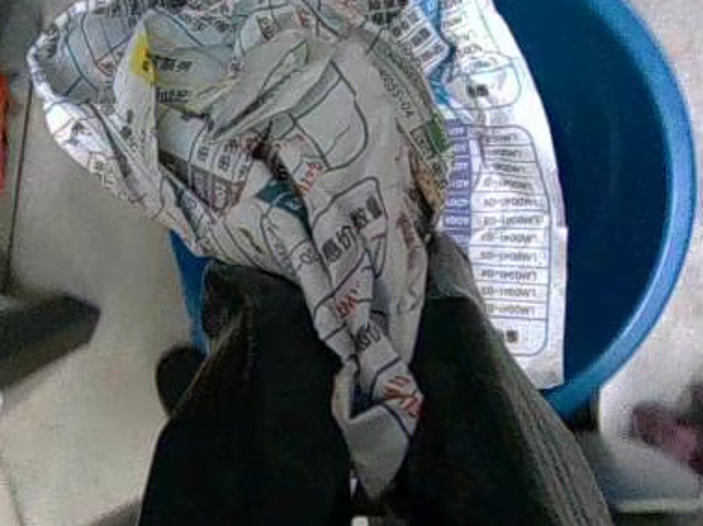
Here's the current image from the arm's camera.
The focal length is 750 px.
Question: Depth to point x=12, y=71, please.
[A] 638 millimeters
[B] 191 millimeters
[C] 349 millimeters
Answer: A

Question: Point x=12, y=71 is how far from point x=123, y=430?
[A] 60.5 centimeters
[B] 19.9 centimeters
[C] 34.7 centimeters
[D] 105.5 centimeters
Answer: C

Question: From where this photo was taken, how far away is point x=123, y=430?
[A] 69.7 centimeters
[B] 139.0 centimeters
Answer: A

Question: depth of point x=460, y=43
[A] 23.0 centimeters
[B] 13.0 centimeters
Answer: B

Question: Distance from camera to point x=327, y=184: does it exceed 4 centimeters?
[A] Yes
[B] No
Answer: A

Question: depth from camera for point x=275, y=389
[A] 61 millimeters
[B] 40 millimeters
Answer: A

